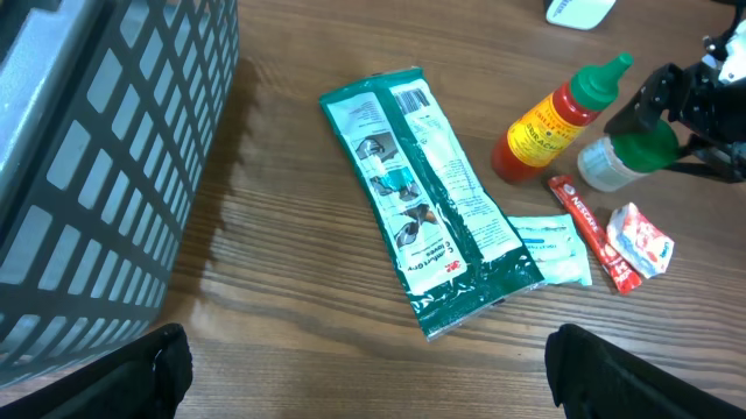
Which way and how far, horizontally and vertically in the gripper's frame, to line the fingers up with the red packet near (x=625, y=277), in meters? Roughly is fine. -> Right by 0.29m / down by 0.19m
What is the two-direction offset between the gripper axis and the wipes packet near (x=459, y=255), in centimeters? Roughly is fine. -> Right by 9cm / down by 14cm
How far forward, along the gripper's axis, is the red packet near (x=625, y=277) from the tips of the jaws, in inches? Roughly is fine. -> 11in
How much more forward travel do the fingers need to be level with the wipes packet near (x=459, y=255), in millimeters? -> 249mm
